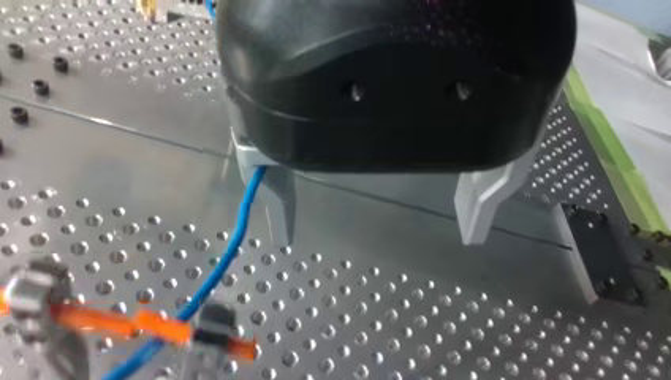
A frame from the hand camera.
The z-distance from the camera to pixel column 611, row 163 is 52.6 cm.
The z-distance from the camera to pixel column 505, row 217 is 39.7 cm.
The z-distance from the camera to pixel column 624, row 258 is 40.9 cm.
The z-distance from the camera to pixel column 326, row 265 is 30.5 cm.
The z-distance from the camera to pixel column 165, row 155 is 32.2 cm.
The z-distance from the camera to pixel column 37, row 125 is 30.2 cm.
